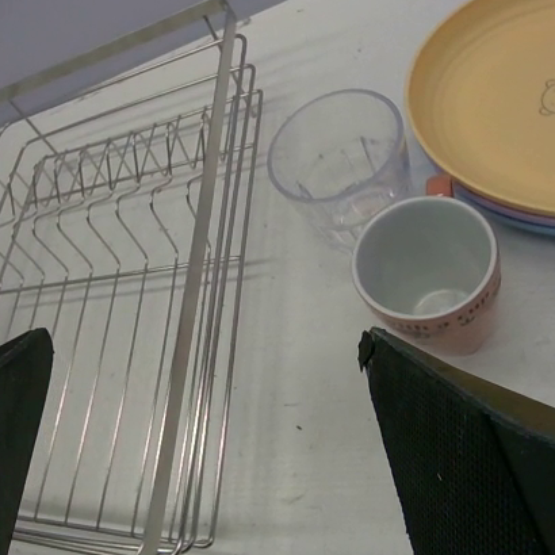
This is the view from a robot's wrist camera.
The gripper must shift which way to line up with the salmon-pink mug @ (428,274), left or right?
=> It's right for the salmon-pink mug @ (428,274).
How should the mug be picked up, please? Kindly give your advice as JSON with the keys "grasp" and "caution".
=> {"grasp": "Grip it gently by the rim or around the body, keeping it upright", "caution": "Avoid knocking the clear cup and the plates beside it"}
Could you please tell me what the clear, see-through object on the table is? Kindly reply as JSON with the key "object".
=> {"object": "drinking cup"}
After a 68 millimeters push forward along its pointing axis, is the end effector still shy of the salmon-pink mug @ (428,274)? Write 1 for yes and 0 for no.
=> 1
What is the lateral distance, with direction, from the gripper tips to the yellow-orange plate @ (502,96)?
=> For the yellow-orange plate @ (502,96): 193 millimeters right.
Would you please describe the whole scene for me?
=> A white surface holds a metal wire rack on the left and some tableware on the right, including a clear cup, a pinkish mug and a stack of plates. The dark fingers of a gripper reach in from the lower edges of the picture. Nothing appears to be held at the moment.
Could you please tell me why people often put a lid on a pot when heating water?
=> A lid keeps heat and steam in, so the water boils sooner.
